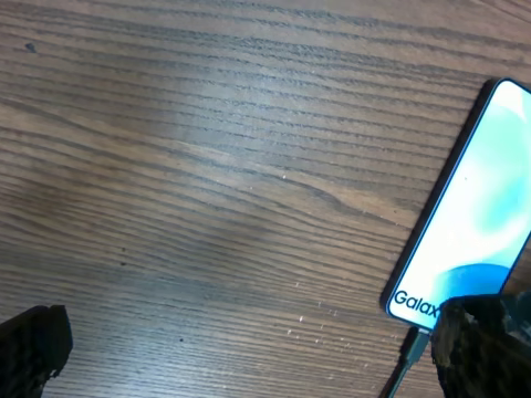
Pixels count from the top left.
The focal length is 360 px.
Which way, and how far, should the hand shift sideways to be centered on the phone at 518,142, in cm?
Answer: Right by 17 centimeters
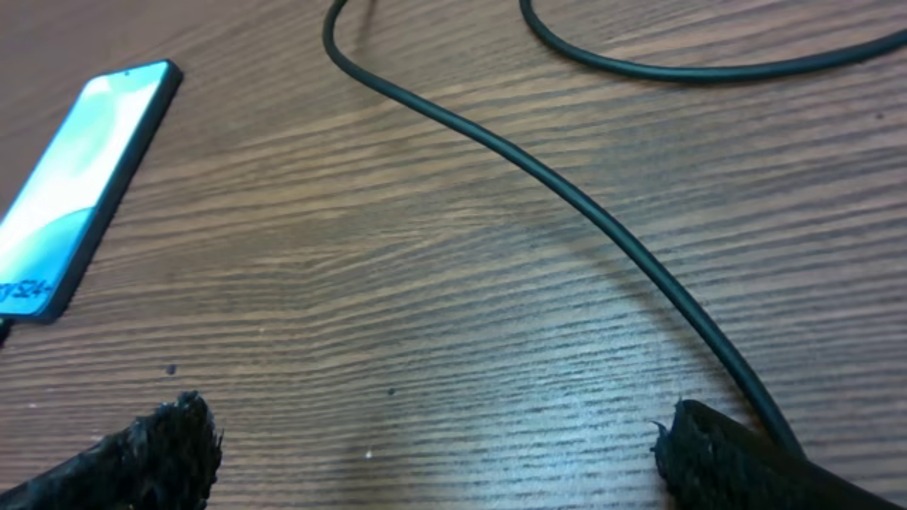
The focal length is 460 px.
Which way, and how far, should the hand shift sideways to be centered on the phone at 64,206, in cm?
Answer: Left by 20 centimeters
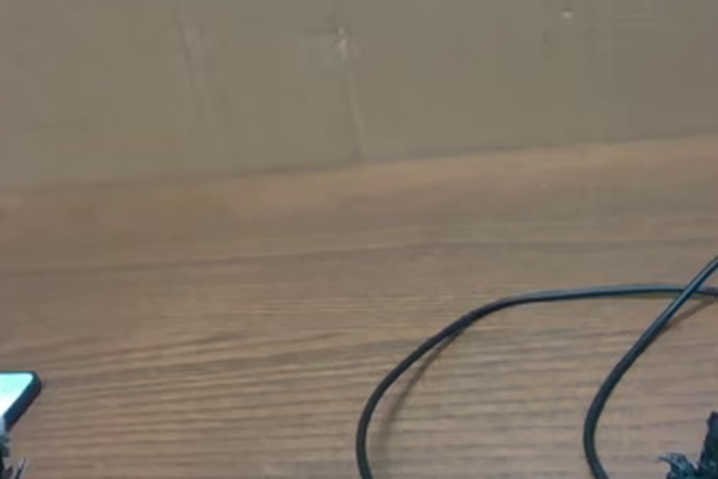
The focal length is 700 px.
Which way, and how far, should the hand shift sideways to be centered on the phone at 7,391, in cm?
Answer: Left by 22 centimeters
